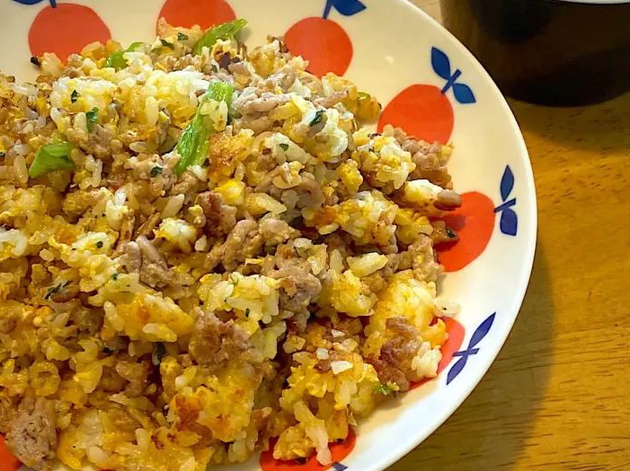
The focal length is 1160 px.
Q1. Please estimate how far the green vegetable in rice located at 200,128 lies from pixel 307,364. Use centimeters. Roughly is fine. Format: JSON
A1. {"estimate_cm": 9}

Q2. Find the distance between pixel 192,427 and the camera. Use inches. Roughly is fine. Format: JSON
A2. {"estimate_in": 15}

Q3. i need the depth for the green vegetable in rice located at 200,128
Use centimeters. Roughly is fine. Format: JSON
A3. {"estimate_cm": 41}

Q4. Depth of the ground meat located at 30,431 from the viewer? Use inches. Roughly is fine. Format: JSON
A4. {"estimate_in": 15}

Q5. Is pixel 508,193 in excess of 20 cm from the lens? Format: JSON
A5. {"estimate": true}

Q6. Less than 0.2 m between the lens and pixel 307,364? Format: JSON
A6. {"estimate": false}

